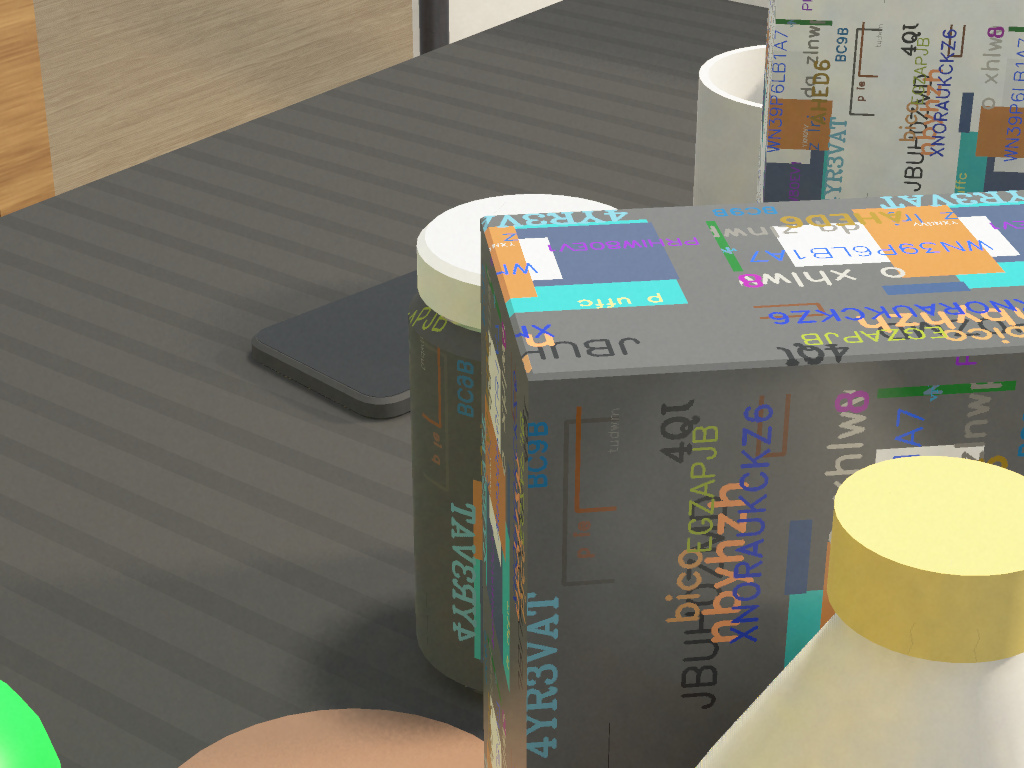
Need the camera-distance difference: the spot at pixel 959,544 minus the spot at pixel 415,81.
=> -70.3 cm
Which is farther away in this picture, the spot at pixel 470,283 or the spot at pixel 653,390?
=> The spot at pixel 470,283
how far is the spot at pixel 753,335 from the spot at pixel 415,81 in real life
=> 67.0 cm
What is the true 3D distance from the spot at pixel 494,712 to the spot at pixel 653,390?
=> 10.2 cm
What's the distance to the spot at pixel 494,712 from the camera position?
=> 36.8 cm
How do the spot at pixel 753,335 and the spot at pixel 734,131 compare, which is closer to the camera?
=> The spot at pixel 753,335
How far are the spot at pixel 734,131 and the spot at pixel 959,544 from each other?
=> 41.6 cm
